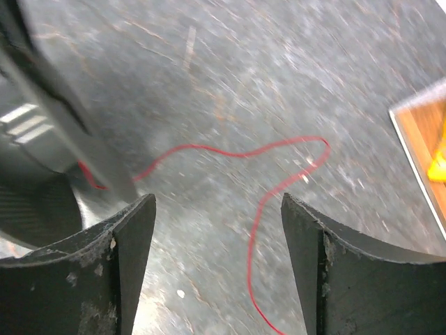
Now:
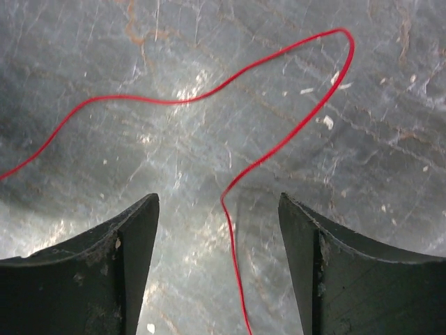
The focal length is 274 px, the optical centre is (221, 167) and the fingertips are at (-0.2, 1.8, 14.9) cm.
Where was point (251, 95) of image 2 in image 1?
[272, 158]
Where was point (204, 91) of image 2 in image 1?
[248, 151]
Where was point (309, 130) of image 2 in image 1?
[297, 181]
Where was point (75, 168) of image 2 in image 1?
[159, 174]
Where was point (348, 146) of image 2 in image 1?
[313, 192]
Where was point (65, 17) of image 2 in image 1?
[181, 96]
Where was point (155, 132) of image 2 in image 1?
[218, 164]
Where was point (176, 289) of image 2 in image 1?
[207, 264]
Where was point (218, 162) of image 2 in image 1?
[249, 188]
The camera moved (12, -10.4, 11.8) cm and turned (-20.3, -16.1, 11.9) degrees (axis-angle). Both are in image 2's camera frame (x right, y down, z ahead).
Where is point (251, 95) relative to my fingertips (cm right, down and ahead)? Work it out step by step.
In image 1: (272, 158)
Lens distortion: small
Corrected for the turn = (272, 158) rotated by (20.3, 16.1, -11.9) degrees = (353, 27)
Disparity in x = 353 − 251 = 102 px
Pixels from centre = 353 − 221 = 132 px
Depth = (focal length × move right − pixels from centre × move ahead) / disparity = (274 × 12 − 132 × 11.8) / 102 = (3288 − 1557.6) / 102 = 1730.4 / 102 = 17.0 cm
Right of the camera = (x − centre x) × depth / focal length = (251 − 221) × 17.0 / 274 = 1.9 cm
Down from the camera = (y − centre y) × depth / focal length = (95 − 167) × 17.0 / 274 = -4.5 cm
From the fingertips = (right, down, depth) − fingertips = (1.9, -4.5, 17.0) − (-0.2, 1.8, 14.9) = (2.1, -6.3, 2.1) cm
Would closing now pinch that exact spot? no
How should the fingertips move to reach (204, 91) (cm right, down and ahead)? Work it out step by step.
In image 1: (248, 151)
Lens distortion: small
Corrected for the turn = (248, 151) rotated by (20.3, 16.1, -11.9) degrees = (321, 26)
Disparity in x = 321 − 204 = 117 px
Pixels from centre = 321 − 221 = 100 px
Depth = (focal length × move right − pixels from centre × move ahead) / disparity = (274 × 12 − 100 × 11.8) / 117 = (3288 − 1180) / 117 = 2108 / 117 = 18.0 cm
Right of the camera = (x − centre x) × depth / focal length = (204 − 221) × 18.0 / 274 = -1.1 cm
Down from the camera = (y − centre y) × depth / focal length = (91 − 167) × 18.0 / 274 = -5.0 cm
From the fingertips = (right, down, depth) − fingertips = (-1.1, -5.0, 18.0) − (-0.2, 1.8, 14.9) = (-0.9, -6.8, 3.1) cm
Would closing now pinch that exact spot? no
